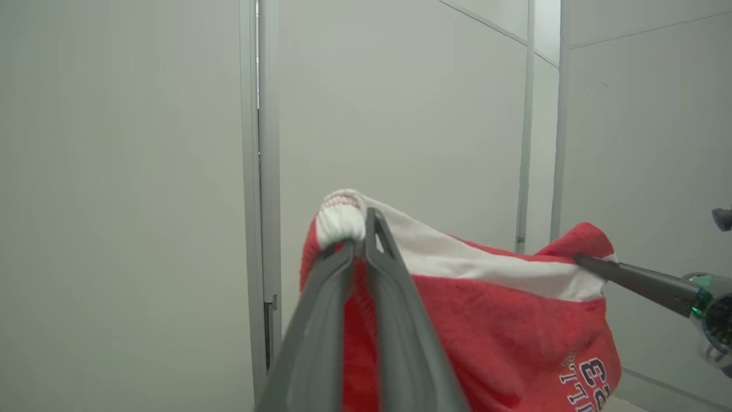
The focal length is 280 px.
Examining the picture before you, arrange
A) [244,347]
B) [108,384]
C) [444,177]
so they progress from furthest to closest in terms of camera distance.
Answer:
[444,177] → [244,347] → [108,384]

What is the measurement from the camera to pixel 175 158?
47.1 cm

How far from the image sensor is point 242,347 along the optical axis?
21.99 inches

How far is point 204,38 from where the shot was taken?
18.91 inches

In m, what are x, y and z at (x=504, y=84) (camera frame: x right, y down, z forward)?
(0.488, -0.398, 0.972)

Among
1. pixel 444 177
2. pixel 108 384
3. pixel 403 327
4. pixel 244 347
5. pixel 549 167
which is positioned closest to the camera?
pixel 403 327

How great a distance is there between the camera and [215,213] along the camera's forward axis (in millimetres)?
513

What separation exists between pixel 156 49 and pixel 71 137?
7.28 inches

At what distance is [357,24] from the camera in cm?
63.4

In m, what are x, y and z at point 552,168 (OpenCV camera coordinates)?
(0.718, -0.114, 1.063)

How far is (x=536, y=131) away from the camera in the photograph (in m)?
1.085

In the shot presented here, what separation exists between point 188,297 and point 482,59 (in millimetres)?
1010

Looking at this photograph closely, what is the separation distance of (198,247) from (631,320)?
1295 mm

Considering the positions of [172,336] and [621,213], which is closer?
[172,336]

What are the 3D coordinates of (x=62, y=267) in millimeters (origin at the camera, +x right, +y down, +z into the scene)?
(-441, 101, 388)

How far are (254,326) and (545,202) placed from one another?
3.585 feet

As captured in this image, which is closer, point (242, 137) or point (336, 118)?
point (242, 137)

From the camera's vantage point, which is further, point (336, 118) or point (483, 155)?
point (483, 155)

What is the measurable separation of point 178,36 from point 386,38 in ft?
1.452

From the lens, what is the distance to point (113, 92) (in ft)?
1.361

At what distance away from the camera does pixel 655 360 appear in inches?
33.23

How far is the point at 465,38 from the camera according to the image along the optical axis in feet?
2.731

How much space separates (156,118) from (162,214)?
6.30 inches
